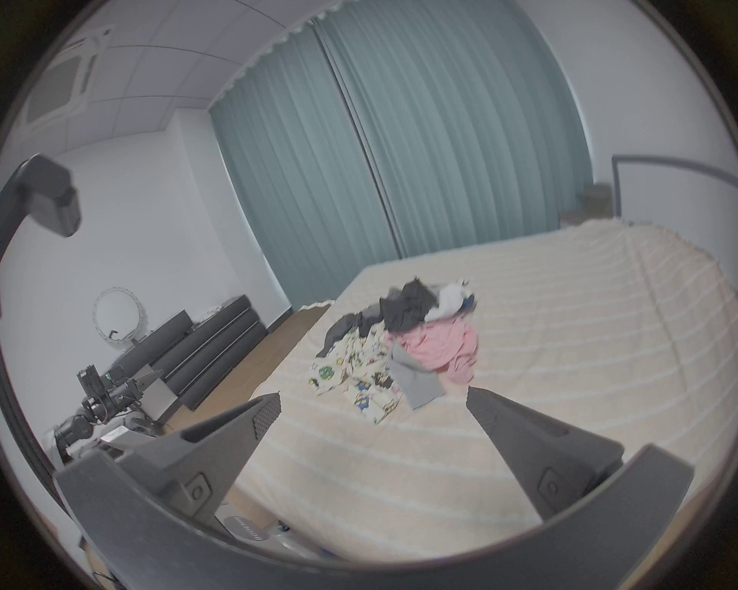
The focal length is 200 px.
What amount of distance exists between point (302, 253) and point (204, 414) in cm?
180.3

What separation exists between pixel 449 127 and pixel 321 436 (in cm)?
182.9

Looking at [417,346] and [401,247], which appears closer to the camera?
[417,346]

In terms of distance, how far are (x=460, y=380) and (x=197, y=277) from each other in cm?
251.6

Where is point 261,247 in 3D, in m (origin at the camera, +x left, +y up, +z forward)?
(1.299, 0.576, 2.196)

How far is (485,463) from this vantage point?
0.253 meters

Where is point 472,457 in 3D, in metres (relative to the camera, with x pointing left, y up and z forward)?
(-0.188, -0.295, 0.273)

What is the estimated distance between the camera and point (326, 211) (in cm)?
174.2

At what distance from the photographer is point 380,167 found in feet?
4.595

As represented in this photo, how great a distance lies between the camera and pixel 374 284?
1210 mm

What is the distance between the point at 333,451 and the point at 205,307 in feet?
7.399

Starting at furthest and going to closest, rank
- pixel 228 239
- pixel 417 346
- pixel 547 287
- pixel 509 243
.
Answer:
pixel 228 239
pixel 509 243
pixel 547 287
pixel 417 346

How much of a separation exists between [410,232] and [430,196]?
13.28 inches

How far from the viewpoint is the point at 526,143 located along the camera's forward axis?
0.960 metres

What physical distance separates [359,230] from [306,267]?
30.62 inches

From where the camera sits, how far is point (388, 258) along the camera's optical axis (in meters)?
1.765

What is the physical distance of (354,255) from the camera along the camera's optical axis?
6.150ft

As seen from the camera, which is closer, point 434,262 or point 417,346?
point 417,346

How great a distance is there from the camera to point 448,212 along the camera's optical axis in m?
1.420

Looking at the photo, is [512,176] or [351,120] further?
[351,120]

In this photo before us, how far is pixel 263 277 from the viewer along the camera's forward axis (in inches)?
87.07

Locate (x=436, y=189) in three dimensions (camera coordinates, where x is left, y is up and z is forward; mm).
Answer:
(-512, 803, 1369)

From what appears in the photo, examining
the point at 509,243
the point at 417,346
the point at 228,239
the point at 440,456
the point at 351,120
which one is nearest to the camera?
the point at 440,456
